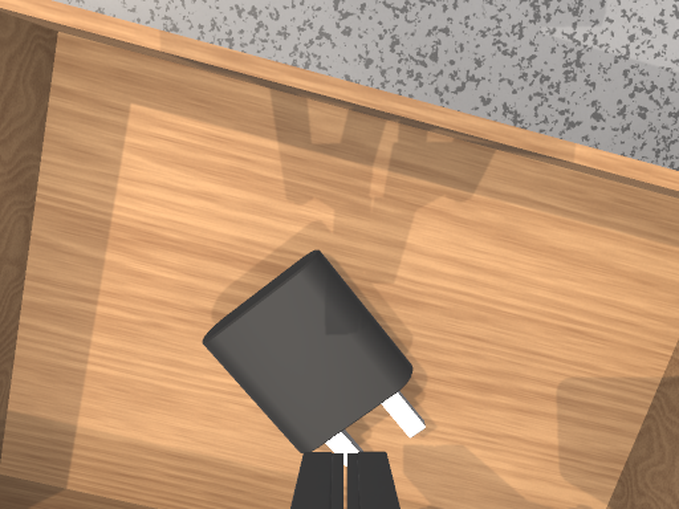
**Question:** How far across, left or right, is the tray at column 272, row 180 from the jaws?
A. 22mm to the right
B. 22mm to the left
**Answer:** B

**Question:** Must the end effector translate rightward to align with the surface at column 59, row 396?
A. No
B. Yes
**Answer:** A

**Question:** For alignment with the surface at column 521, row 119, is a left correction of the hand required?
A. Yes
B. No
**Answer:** B

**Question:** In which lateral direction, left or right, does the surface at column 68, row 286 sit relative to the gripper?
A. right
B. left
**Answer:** B

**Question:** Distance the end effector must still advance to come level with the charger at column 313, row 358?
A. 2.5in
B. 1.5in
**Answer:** B

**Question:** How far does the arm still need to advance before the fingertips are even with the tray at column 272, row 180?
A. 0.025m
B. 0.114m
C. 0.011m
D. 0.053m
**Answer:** D

